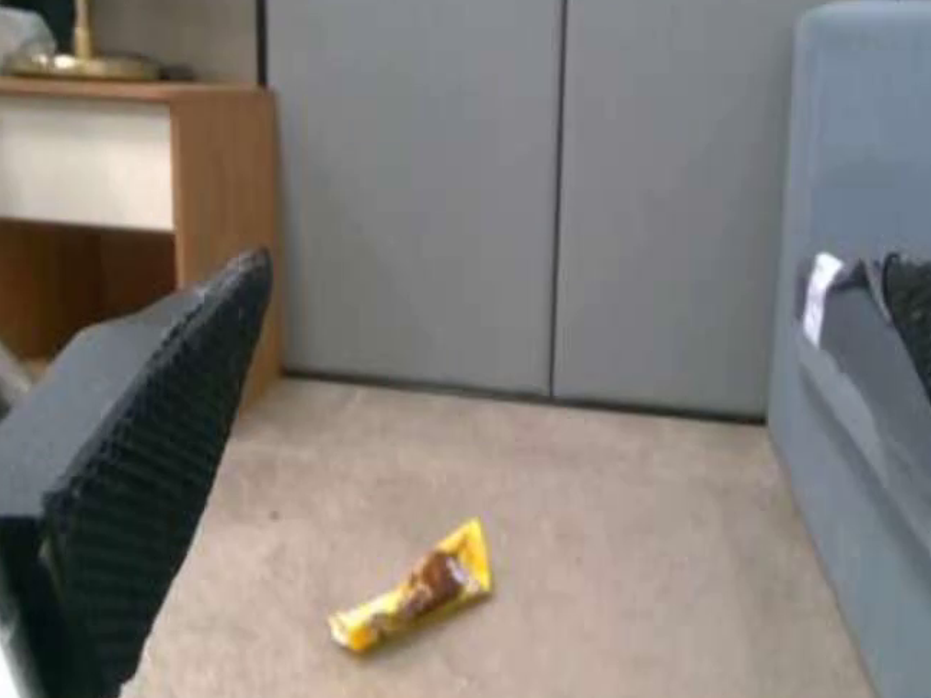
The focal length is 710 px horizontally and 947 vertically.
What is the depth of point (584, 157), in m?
1.290
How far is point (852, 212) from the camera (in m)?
1.048
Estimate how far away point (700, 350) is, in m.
1.323
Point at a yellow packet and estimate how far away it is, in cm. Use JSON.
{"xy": [413, 589], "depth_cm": 80.1}
